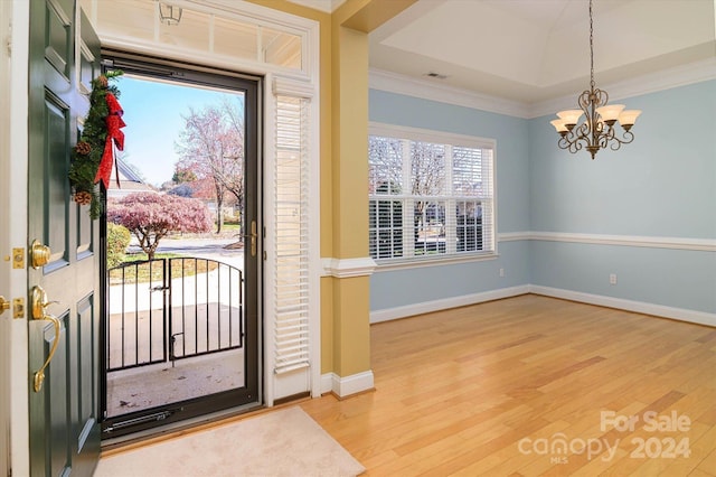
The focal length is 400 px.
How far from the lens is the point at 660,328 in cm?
430

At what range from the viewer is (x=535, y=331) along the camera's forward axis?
13.9ft

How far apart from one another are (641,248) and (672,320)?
89cm

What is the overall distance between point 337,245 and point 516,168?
413 cm

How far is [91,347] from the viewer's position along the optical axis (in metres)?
1.90

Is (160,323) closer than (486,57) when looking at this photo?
Yes

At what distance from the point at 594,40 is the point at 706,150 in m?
1.70

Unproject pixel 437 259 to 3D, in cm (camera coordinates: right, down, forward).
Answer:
(101, 26, 504)

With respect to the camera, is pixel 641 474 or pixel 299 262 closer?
pixel 641 474

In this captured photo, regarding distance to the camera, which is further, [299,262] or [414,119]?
[414,119]

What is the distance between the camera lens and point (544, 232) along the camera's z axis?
595 cm

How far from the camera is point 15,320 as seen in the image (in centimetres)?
115

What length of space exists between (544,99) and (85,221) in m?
5.75

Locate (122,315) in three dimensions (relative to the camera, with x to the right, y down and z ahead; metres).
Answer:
(-1.70, 0.55, 2.88)

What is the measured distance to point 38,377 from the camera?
122 centimetres

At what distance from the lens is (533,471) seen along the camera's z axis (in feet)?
6.38

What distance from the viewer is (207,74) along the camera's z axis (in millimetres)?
2469

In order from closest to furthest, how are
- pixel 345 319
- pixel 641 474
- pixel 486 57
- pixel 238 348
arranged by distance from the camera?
pixel 641 474 → pixel 345 319 → pixel 238 348 → pixel 486 57

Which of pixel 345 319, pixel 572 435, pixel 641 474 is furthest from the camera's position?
pixel 345 319

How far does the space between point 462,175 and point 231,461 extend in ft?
14.2

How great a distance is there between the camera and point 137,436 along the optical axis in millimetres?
2260

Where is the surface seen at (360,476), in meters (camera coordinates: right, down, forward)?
(0.01, 1.14, 1.92)

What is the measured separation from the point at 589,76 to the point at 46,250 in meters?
5.42
